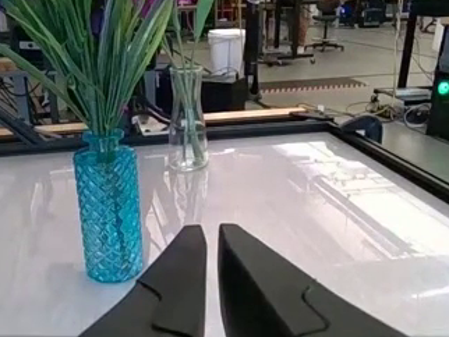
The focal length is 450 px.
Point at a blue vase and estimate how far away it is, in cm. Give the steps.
Position in the image: (106, 160)
Opposite edges: (102, 136), (117, 282)
Size in the image = sqrt((117 - 102)**2 + (282 - 136)**2) = 147 px
Physical size ~ 13.3 cm
Depth = focal length * physical size / size in the image = 450 * 13.3 / 147 = 40.7 cm
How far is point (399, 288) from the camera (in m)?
0.386
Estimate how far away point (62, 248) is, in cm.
46.0
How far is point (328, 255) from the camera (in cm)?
43.6
